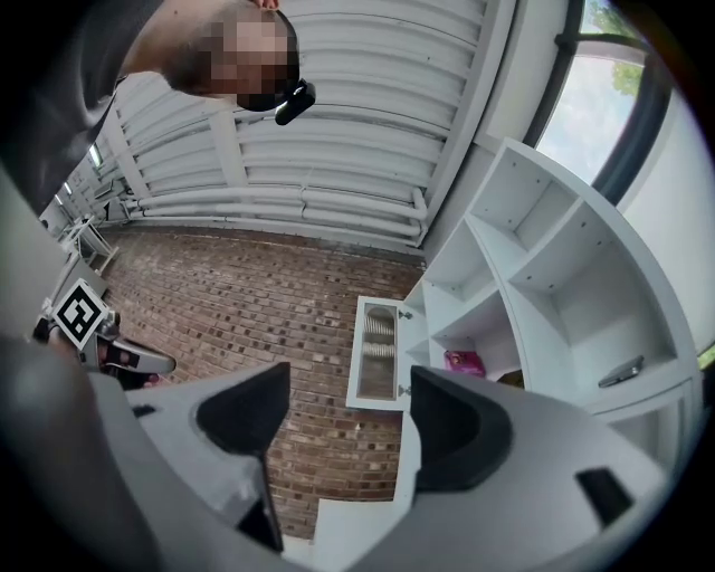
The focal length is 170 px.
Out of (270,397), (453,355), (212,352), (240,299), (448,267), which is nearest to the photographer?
(270,397)

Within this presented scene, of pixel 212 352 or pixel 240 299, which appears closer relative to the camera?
pixel 212 352

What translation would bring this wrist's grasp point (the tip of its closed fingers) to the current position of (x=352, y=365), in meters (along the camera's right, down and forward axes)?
(0.015, 0.377, 0.739)

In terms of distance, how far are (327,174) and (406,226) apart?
0.846 m

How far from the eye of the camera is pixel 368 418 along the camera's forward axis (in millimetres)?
799

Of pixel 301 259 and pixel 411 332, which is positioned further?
pixel 301 259

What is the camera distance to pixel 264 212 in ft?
4.200

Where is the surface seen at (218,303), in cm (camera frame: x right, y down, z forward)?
(-96.6, 13.5, 105.0)

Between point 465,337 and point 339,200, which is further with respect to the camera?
point 339,200

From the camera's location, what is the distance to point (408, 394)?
2.521 feet

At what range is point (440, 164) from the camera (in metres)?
1.107

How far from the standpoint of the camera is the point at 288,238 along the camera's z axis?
1.491 m

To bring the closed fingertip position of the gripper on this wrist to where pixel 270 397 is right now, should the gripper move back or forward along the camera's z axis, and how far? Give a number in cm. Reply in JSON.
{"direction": "back", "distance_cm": 3.9}

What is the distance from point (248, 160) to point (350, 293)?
157.1 cm

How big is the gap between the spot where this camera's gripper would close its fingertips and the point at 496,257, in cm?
52.9

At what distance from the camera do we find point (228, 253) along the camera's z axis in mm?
1317

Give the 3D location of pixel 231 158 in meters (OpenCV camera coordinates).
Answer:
(-1.071, -1.142, 1.122)

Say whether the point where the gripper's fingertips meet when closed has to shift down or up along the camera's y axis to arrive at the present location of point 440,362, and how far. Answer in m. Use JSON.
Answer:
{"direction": "down", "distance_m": 0.267}

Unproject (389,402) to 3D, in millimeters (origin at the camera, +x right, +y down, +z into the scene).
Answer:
(194, 596, 744)

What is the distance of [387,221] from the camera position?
50.52 inches

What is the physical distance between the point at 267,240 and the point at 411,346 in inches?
57.14

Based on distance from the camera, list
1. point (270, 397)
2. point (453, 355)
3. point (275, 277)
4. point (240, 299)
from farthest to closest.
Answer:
1. point (275, 277)
2. point (240, 299)
3. point (453, 355)
4. point (270, 397)

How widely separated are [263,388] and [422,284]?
2.900 feet

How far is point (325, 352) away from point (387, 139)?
5.343 feet

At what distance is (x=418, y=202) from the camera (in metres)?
1.263

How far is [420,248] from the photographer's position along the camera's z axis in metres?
1.637

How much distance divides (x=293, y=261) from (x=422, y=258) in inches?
46.78
